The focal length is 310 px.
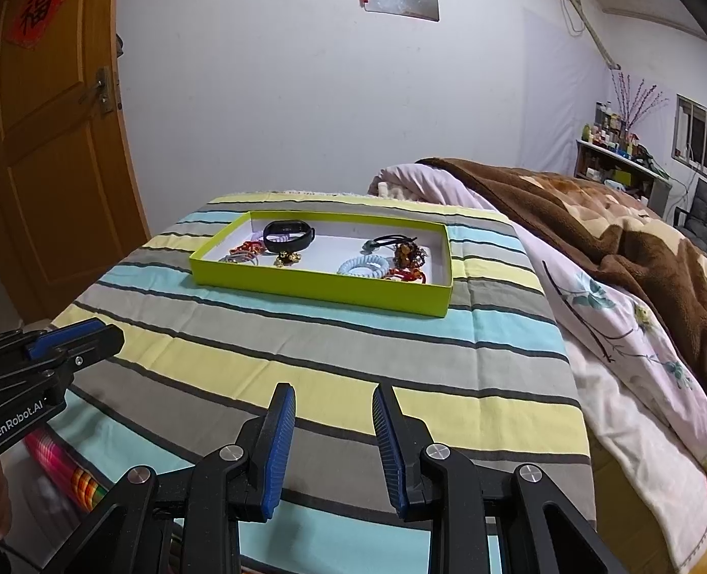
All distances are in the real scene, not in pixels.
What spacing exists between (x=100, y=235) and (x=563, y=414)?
55.23 inches

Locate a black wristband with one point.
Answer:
[289,234]

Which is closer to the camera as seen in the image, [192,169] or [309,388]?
[309,388]

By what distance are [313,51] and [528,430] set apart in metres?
1.493

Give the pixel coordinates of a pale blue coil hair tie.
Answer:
[363,267]

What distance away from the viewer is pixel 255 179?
53.14 inches

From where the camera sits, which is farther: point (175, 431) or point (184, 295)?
point (184, 295)

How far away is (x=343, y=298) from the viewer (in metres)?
0.295

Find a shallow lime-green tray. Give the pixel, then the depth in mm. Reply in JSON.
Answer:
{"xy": [314, 287], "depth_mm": 294}

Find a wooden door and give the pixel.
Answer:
[44,152]

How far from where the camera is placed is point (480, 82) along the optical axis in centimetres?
133.9

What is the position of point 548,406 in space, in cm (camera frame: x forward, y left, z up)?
(19.4, -15.3, -8.7)

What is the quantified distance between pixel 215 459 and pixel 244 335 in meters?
0.202

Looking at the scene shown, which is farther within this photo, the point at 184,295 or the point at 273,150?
the point at 273,150

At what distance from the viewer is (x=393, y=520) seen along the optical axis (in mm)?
135

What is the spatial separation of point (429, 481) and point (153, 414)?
0.685 ft

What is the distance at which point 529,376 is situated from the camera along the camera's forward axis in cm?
21.9

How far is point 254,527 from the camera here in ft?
0.414

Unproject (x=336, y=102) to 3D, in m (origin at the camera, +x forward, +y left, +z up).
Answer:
(1.254, 0.063, 0.851)

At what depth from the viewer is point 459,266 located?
36.3cm

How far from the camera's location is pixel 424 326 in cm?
27.3
